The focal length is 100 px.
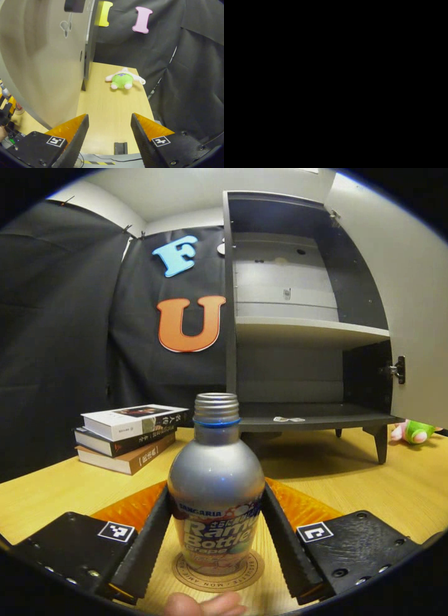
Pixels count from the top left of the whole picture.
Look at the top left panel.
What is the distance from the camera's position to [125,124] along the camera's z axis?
445 millimetres

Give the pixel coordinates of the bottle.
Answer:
[4, 92]

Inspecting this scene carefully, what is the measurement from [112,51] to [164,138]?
88.4 centimetres

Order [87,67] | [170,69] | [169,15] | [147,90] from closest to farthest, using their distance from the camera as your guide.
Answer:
1. [87,67]
2. [169,15]
3. [170,69]
4. [147,90]

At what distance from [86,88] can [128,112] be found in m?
0.299

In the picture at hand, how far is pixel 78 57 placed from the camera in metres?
0.263

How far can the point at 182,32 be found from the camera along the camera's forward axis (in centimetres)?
62.3

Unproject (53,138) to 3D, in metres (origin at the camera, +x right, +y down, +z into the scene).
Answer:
(-0.055, 0.062, 0.067)

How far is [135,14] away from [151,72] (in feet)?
2.269

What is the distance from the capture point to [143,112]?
519 millimetres

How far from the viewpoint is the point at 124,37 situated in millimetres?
764

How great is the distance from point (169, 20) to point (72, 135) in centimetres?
105.8

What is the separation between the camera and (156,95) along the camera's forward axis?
113.6 cm

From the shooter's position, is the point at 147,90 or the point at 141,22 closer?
the point at 141,22

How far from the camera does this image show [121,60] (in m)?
0.917

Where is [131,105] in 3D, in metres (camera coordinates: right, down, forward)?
(0.113, 0.140, 0.549)

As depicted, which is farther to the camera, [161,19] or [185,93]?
[185,93]

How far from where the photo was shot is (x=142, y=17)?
2.035 ft
